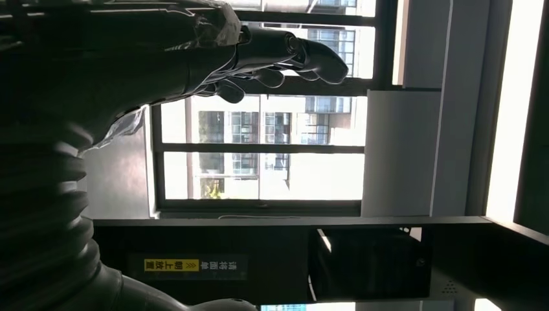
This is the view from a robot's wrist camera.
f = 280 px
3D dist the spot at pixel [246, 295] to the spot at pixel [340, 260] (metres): 0.18
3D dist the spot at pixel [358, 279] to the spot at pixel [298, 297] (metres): 0.11
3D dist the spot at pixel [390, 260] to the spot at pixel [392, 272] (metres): 0.02
